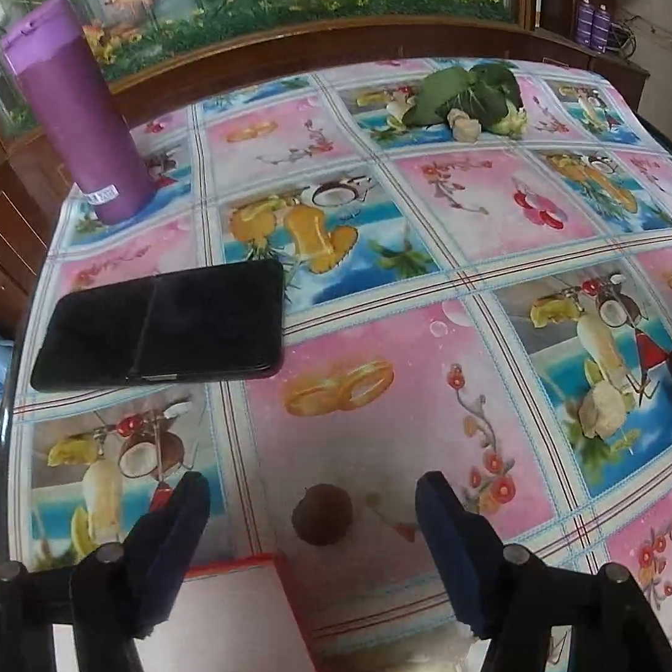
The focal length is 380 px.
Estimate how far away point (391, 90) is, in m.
0.316
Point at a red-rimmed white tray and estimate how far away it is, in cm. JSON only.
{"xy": [243, 620], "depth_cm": 13.4}
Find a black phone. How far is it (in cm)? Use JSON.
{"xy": [164, 334], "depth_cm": 20.1}
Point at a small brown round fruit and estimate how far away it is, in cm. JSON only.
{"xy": [321, 513], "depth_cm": 15.8}
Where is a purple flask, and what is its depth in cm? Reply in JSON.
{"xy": [84, 110], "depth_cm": 19.5}
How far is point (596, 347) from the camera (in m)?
0.171
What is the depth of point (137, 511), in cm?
16.9
